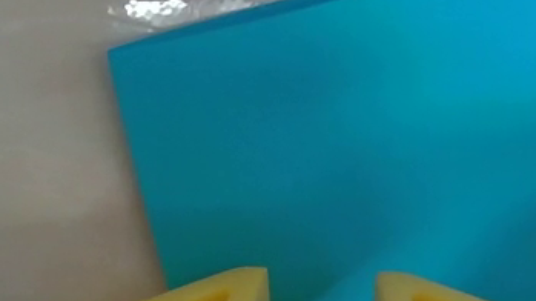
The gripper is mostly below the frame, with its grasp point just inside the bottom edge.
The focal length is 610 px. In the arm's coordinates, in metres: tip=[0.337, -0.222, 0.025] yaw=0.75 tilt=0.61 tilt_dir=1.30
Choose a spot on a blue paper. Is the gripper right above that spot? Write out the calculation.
Blue paper: pixel (330, 137)
Going straight down, the gripper lands at: (299, 276)
Offset right in the picture: about 0.006 m
Offset up in the picture: about 0.024 m
Picture right, in the arm's axes = (cos(yaw), sin(yaw)) = (cos(0.75), sin(0.75)) = (0.732, 0.682)
Picture up, in the arm's axes = (-sin(yaw), cos(yaw)) = (-0.682, 0.732)
Move = offset right * picture right + offset up * picture up = 0.006 * (0.732, 0.682) + 0.024 * (-0.682, 0.732) = (-0.012, 0.022) m
New position = tip + move = (0.337, -0.222) + (-0.012, 0.022) = (0.325, -0.200) m
Distance to move = sqrt((-0.012)^2 + 0.022^2) = 0.025 m
Lined up (within 0.02 m)? 0.025 >= 0.02, so no
